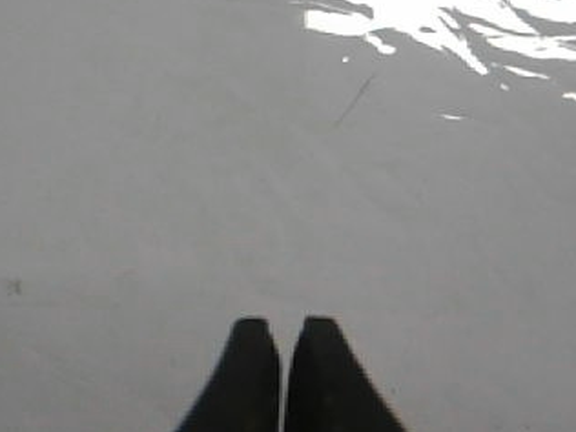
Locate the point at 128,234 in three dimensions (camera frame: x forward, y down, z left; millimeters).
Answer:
(206, 4, 36)

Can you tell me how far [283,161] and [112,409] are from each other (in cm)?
6.6

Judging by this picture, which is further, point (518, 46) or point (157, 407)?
point (518, 46)

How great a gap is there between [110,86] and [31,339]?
61mm

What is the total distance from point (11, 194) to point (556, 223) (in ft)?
0.413

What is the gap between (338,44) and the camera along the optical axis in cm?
21.8

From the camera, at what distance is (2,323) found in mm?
201

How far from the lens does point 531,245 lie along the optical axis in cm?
20.9

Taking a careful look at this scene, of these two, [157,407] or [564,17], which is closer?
[157,407]

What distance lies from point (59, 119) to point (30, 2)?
0.105ft

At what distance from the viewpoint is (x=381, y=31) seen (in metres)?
0.220

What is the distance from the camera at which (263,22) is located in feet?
0.718

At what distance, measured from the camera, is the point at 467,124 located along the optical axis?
215mm

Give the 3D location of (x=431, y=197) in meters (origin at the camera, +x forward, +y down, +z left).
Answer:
(0.210, -0.004, -0.033)

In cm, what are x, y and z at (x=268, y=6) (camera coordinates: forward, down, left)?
(22.0, -5.2, 0.5)

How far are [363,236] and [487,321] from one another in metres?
0.033

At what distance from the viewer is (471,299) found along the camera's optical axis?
0.205 metres

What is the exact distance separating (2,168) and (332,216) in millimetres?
77

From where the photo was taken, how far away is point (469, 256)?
0.207 meters

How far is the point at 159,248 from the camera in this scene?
0.206m
